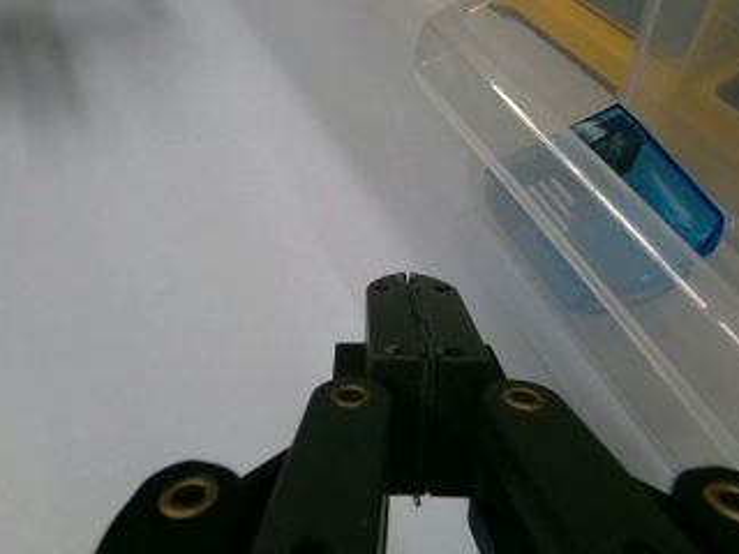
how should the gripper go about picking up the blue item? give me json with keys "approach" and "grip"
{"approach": "open the jaws and come in from above, clear of the plastic walls", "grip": "gentle but firm"}
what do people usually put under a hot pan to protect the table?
a trivet or pot holder
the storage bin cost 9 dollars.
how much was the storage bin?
the storage bin cost 9 dollars.
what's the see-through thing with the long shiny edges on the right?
it looks like a clear plastic container or tray.
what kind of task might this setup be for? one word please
picking
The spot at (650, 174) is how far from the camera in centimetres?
16.6 centimetres.
